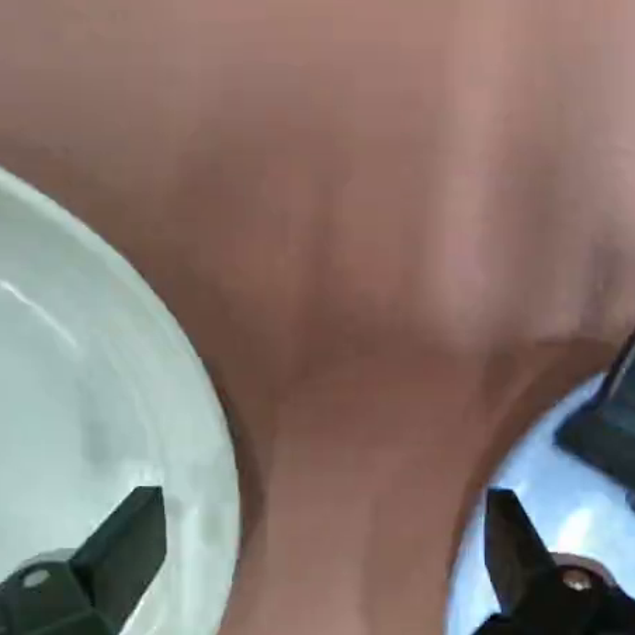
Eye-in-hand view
Prompt: Per the end effector's camera, does it need to go up or down to point at the green plate at (31, 356)? Tell me briefly.
Response: In the picture, up.

Prompt: Is the gripper more to the left than the green plate at (31, 356) is? Write 1 for yes and 0 for no.
Response: 0

